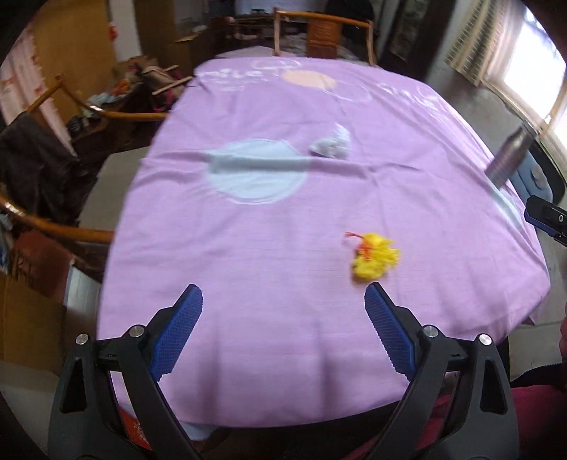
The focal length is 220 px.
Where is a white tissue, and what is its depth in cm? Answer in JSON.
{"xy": [335, 146], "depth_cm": 30.6}
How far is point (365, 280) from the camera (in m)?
0.230
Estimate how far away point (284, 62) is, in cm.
58.7
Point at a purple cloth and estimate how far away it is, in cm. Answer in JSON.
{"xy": [284, 345], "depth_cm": 19.1}
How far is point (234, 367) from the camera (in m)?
0.174
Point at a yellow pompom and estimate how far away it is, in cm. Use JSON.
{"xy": [375, 257], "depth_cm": 21.4}
